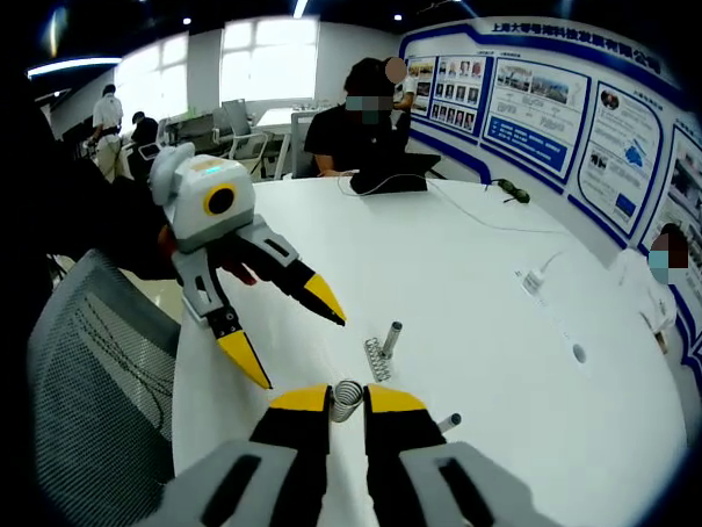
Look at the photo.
Check whether the distance from the camera to the surface at (x=508, y=135) is below 60 inches. No
Need depth of the surface at (x=239, y=348) from the camera. [inches] A rough figure will do. 6 inches
Camera-to-surface at (x=289, y=383) range in inches? A rough figure will do. 9 inches
Which of the surface at (x=489, y=107) and the surface at (x=399, y=383) is the camera farther from? The surface at (x=489, y=107)
